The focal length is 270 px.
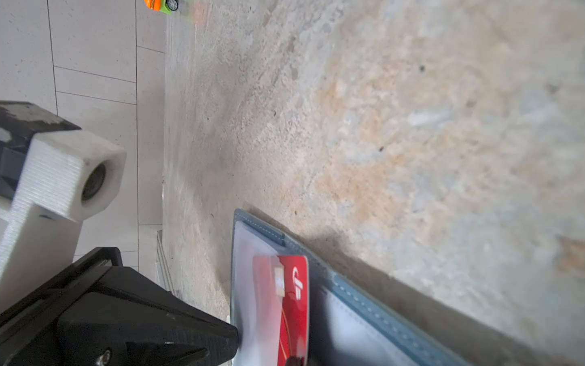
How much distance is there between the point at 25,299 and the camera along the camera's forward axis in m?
0.120

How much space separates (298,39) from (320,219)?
0.075m

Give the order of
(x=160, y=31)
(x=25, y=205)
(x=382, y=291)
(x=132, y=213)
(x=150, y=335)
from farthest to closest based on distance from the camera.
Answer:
1. (x=132, y=213)
2. (x=160, y=31)
3. (x=150, y=335)
4. (x=25, y=205)
5. (x=382, y=291)

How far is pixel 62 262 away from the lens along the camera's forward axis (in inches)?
5.46

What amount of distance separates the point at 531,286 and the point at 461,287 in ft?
0.043

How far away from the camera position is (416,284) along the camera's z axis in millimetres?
69

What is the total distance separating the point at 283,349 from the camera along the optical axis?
104 millimetres

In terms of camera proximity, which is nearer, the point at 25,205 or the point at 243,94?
the point at 25,205

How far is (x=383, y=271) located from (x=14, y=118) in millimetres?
142

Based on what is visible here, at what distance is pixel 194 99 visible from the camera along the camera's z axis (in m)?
0.309

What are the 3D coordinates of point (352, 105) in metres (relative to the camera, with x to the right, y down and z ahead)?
(0.020, -0.023, 0.094)

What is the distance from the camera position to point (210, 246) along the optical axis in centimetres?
24.4

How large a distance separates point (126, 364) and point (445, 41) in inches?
7.48

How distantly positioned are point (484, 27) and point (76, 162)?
0.438 ft

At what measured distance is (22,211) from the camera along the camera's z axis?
0.348 feet

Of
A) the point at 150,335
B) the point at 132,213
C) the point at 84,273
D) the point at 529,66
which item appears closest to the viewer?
the point at 529,66

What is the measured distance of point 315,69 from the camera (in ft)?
0.375

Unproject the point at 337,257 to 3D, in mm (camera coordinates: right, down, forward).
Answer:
(16, 26, 97)

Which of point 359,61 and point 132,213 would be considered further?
point 132,213

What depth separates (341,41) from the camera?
0.101m

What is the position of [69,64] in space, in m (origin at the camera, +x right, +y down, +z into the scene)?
(-0.390, -0.192, 0.514)

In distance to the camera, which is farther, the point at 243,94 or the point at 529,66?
the point at 243,94

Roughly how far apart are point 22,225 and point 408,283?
0.462ft
